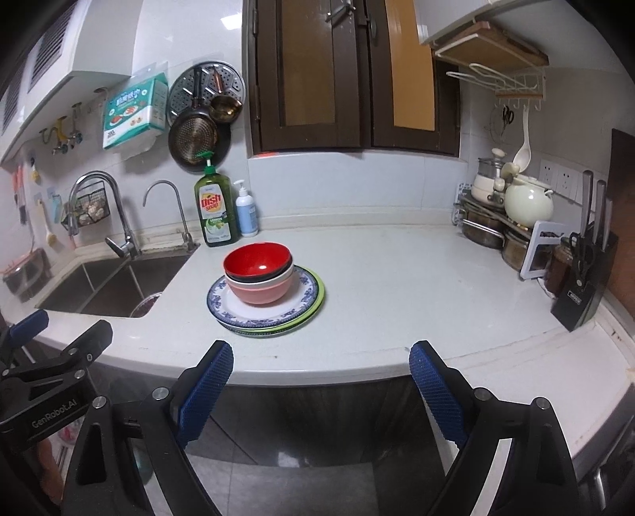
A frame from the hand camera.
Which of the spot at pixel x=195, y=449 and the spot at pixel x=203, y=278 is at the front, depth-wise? Of the spot at pixel x=203, y=278 and the spot at pixel x=195, y=449, the one nearer the lens is the spot at pixel x=203, y=278.
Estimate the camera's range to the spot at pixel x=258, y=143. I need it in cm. The camera depth at the spot at pixel x=258, y=143 is 72.1 cm.
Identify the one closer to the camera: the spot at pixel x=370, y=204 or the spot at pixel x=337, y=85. Depth-wise, of the spot at pixel x=370, y=204 and the spot at pixel x=337, y=85, the nearer is the spot at pixel x=337, y=85.
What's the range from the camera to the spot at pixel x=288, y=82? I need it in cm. From where the picture was taken, the spot at pixel x=288, y=82 is about 61.9 cm away.
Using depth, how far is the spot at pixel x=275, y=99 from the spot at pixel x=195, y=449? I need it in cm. From the spot at pixel x=275, y=99 to the spot at pixel x=195, y=449 it is 127.4 cm.
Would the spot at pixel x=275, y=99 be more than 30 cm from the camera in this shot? yep
